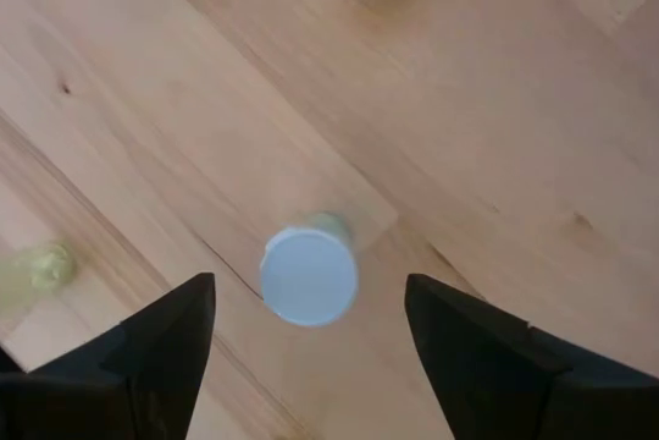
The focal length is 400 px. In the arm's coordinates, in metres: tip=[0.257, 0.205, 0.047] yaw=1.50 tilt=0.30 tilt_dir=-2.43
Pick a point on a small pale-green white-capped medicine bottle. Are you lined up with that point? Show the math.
Small pale-green white-capped medicine bottle: pixel (309, 274)
Spot straight below the gripper: (316, 287)
Gap right in the picture: about -0.001 m
Gap up in the picture: about 0.005 m
Picture right, in the arm's axes = (cos(yaw), sin(yaw)) = (cos(1.50), sin(1.50)) = (0.071, 0.997)
Picture up, in the arm's axes = (-sin(yaw), cos(yaw)) = (-0.997, 0.071)
Move = gap right * picture right + gap up * picture up = -0.001 * (0.071, 0.997) + 0.005 * (-0.997, 0.071) = (-0.005, -0.001) m
Goal = tip + move = (0.257, 0.205) + (-0.005, -0.001) = (0.252, 0.204) m
Distance to move = sqrt((-0.005)^2 + (-0.001)^2) = 0.005 m
Lined up (within 0.02 m)? 0.005 < 0.02, so yes
